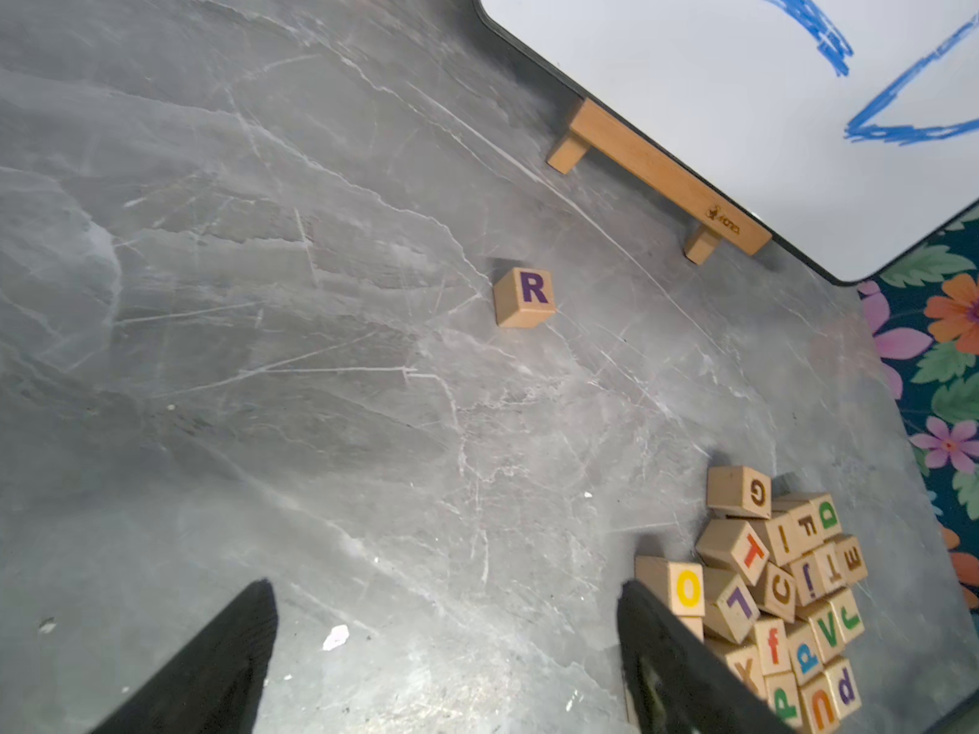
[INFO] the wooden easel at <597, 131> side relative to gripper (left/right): right
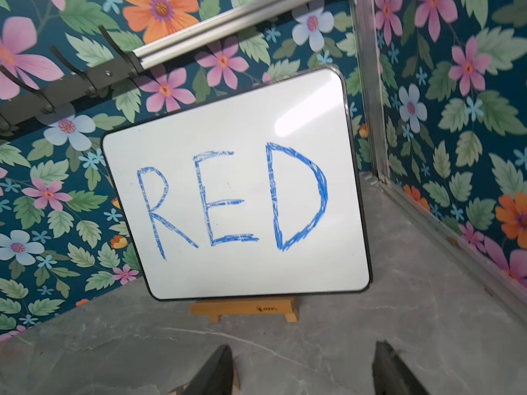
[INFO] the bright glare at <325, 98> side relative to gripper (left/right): right
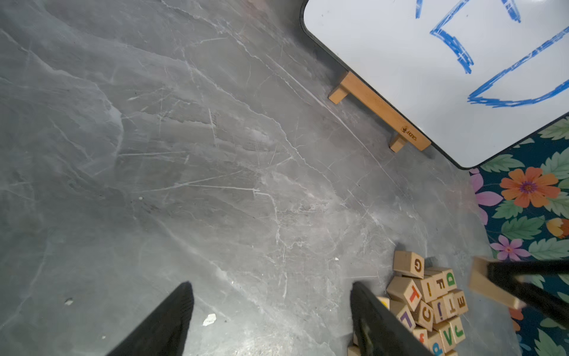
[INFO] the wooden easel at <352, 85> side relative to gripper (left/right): right
